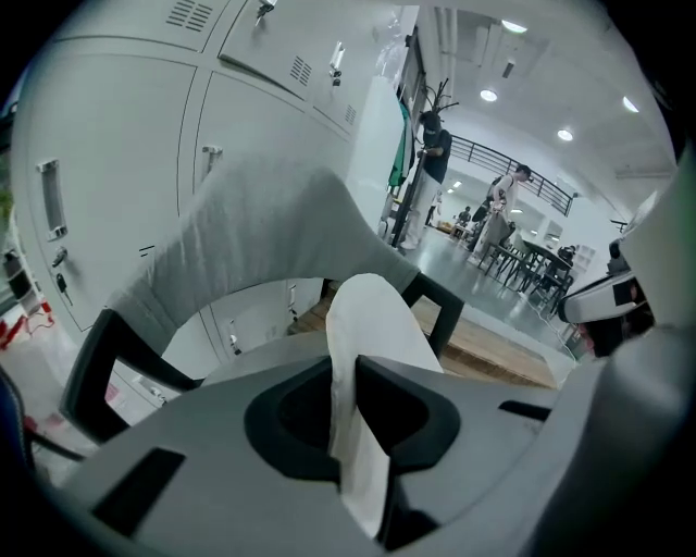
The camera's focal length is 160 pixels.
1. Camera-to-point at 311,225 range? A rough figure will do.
341 mm.
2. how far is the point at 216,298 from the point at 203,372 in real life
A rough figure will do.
358 mm.
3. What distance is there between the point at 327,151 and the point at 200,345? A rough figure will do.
726 mm.
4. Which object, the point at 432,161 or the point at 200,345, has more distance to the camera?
The point at 432,161.
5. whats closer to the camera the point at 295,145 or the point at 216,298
The point at 216,298.
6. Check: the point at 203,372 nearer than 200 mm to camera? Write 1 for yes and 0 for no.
0
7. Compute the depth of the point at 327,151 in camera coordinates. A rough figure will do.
485 mm.
